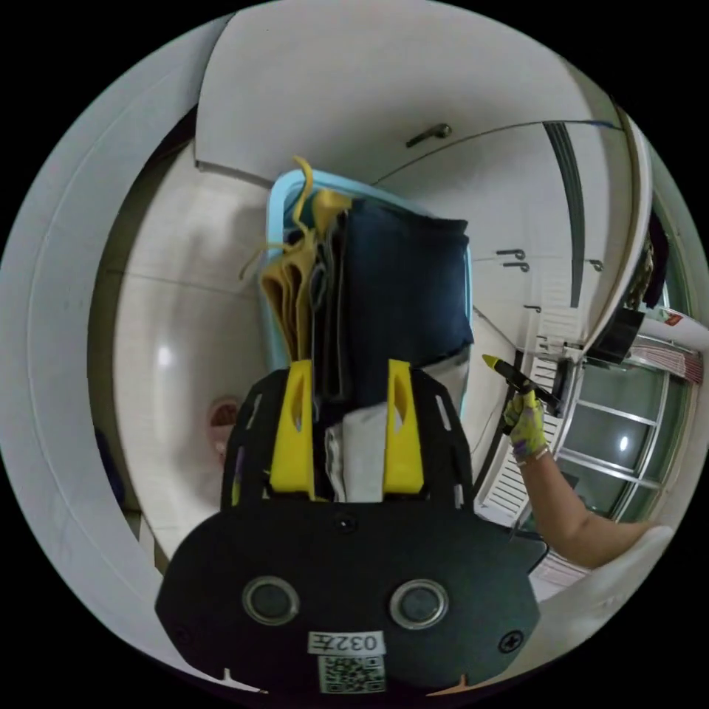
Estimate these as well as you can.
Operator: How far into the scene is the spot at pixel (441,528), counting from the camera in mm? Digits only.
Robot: 44
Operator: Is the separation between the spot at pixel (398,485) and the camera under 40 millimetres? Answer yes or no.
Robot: no
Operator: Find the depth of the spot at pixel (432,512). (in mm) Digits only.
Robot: 48
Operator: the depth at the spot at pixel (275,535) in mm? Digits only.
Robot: 42
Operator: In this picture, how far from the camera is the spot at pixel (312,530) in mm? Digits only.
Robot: 44
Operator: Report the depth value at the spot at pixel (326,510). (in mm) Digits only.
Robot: 49
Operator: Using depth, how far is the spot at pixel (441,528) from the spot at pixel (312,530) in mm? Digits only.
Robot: 36
